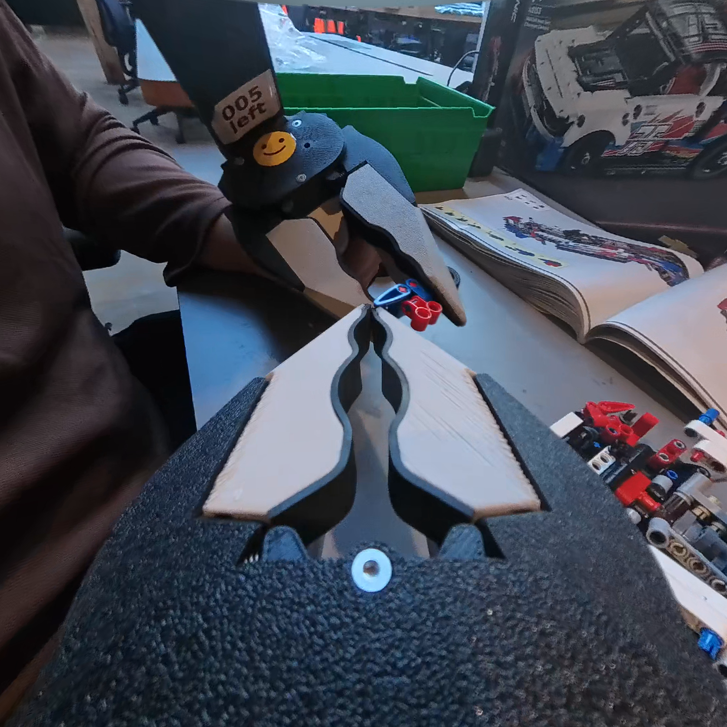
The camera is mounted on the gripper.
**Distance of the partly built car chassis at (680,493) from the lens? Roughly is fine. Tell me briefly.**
It's about 168 millimetres away.

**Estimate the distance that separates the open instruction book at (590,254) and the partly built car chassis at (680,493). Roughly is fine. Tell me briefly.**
My estimate is 255 millimetres.

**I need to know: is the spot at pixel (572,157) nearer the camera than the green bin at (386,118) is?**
no

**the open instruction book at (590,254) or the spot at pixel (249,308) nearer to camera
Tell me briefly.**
It looks like the spot at pixel (249,308) is nearer.

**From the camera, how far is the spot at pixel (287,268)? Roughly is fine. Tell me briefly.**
Looks like 175 millimetres.

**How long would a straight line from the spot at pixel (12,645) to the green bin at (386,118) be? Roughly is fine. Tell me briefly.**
488 millimetres or so.

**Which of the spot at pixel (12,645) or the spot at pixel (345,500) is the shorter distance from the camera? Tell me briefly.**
That's the spot at pixel (345,500).

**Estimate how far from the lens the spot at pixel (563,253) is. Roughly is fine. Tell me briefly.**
337 millimetres.

